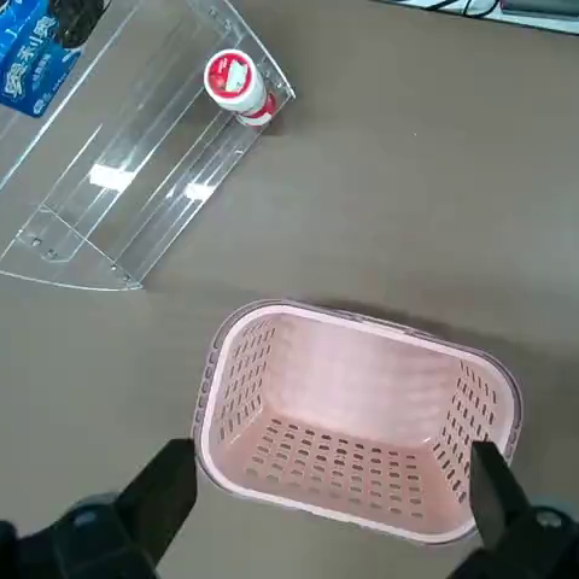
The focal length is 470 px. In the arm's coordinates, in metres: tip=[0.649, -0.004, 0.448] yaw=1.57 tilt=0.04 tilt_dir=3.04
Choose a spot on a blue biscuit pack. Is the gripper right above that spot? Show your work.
Blue biscuit pack: at (29, 41)
Spot straight below the gripper: (355, 325)
Offset right in the image: about -0.234 m
Offset up in the image: about 0.220 m
Image right, in the arm's axes = (cos(yaw), sin(yaw)) = (cos(1.57), sin(1.57)) = (0.001, 1.000)
Image up, in the arm's axes = (-sin(yaw), cos(yaw)) = (-1.000, 0.001)
Move = offset right * image right + offset up * image up = -0.234 * (0.001, 1.000) + 0.220 * (-1.000, 0.001) = (-0.220, -0.234) m
Target = tip + move = (0.649, -0.004) + (-0.220, -0.234) = (0.429, -0.238) m
Length of the move = sqrt((-0.220)^2 + (-0.234)^2) = 0.321 m
Lined up (within 0.02 m)? 0.321 >= 0.02, so no
